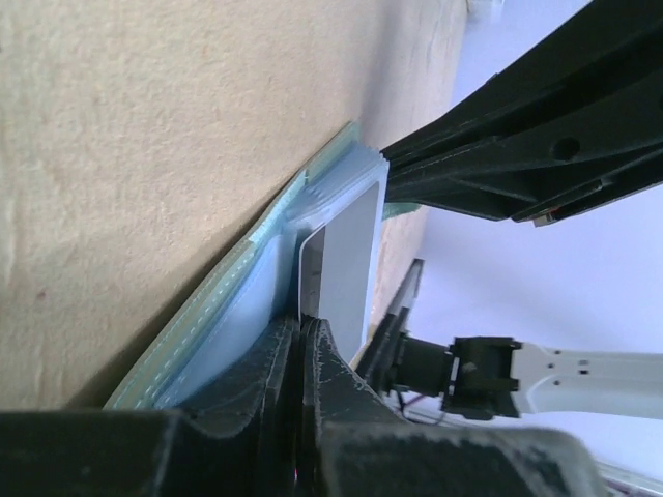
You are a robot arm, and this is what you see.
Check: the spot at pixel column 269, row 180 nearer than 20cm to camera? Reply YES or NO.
YES

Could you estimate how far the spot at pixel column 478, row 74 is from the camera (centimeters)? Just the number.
64.5

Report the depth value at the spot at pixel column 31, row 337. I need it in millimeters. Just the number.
60

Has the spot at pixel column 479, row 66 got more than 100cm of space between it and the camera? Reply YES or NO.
NO

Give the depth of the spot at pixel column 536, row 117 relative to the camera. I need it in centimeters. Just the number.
17.0

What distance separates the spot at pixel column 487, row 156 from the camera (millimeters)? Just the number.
171

